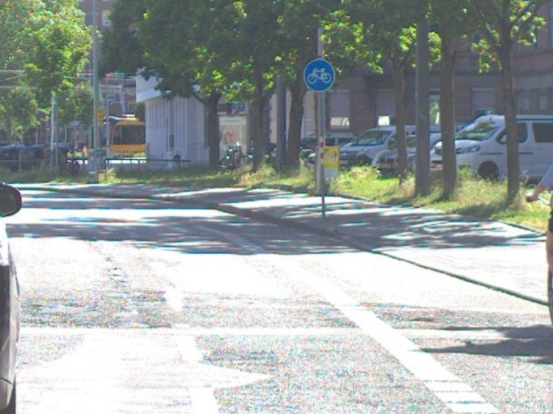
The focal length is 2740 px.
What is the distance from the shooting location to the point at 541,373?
730 inches

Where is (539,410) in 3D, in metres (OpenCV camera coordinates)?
(1.53, 1.18, 16.03)

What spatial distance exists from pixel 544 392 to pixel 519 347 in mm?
4089

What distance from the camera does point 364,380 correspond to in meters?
17.9

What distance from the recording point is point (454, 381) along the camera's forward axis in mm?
17740

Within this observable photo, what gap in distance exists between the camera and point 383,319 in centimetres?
2377

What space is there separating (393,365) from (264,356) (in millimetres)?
1194

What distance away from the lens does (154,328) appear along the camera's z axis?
2227 cm

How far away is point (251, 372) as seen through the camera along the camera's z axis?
1822 centimetres

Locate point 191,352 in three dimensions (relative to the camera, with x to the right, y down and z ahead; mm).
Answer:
(-619, 1049, 19937)

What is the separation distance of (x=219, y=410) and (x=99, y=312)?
28.0 ft

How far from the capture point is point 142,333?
22029mm

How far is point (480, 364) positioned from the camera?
761 inches

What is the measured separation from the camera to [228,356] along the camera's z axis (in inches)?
780

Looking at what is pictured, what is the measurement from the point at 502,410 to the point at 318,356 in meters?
3.98

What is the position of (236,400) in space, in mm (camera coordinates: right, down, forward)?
(-239, 1156, 16476)

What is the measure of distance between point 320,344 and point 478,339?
1.54 metres

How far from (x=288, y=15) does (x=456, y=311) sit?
51234mm
